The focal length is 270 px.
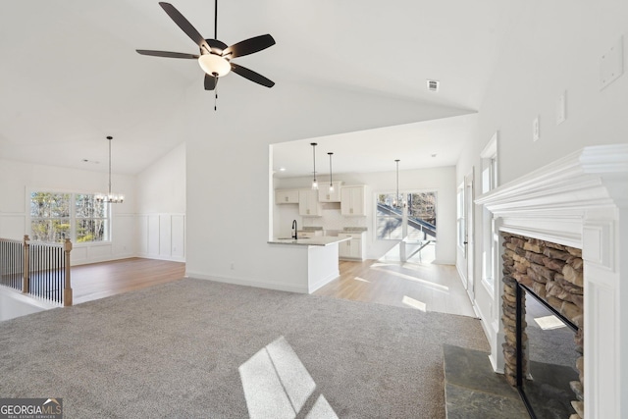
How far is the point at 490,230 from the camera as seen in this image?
3111 mm

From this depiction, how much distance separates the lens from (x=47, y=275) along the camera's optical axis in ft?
14.0

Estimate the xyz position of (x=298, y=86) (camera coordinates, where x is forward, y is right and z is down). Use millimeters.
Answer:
(4523, -251, -2023)

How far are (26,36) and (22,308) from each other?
4.37m

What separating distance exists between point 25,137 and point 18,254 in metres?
2.66

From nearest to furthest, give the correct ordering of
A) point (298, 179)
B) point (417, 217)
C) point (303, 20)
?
1. point (303, 20)
2. point (417, 217)
3. point (298, 179)

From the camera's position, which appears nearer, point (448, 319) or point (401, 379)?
point (401, 379)

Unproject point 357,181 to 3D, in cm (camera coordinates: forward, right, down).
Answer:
(822, 131, -85)

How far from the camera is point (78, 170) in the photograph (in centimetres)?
775

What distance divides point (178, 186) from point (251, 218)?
176 inches

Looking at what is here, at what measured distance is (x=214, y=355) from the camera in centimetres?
253

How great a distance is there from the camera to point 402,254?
24.6 feet

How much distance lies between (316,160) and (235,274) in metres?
3.15

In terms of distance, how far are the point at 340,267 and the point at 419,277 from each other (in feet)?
6.25

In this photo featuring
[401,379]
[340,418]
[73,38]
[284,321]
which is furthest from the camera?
[73,38]

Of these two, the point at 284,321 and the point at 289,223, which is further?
the point at 289,223

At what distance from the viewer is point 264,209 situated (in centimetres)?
484

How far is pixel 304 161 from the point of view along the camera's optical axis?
6.64 metres

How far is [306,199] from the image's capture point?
8.59m

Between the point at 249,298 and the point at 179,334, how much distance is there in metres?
1.32

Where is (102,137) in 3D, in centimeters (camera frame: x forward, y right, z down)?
(649, -500, -169)

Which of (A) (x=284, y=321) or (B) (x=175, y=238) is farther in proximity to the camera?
(B) (x=175, y=238)

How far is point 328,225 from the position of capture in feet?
28.3
